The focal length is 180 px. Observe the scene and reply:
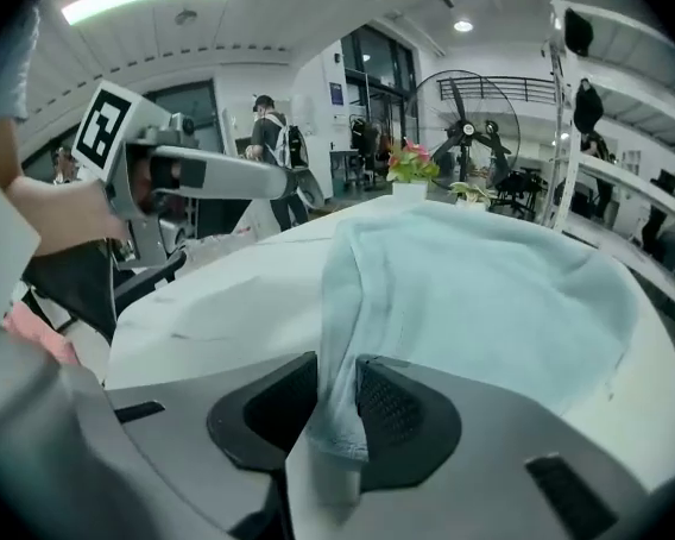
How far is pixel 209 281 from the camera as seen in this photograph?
0.22m

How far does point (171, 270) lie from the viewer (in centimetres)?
34.7

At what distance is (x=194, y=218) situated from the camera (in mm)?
147

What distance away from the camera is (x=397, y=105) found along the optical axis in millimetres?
3769

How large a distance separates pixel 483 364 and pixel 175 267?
0.57 metres

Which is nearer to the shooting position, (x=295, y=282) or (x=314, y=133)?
(x=295, y=282)

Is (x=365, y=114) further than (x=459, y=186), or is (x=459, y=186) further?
(x=365, y=114)

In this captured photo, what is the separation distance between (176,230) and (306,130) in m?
3.18

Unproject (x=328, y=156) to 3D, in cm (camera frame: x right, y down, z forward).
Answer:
(-14.2, -180.6, 257.0)

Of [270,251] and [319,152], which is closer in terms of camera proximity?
[270,251]

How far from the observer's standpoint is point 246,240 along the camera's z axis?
2299mm

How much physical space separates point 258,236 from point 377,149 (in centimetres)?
312.9

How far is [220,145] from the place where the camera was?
210.5 cm

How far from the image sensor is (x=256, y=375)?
0.233ft

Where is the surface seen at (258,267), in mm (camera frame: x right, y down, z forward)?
(-109, -4, 237)

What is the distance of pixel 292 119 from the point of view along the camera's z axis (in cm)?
218.9

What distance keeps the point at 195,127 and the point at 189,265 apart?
202.1cm

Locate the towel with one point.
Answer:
[479, 303]
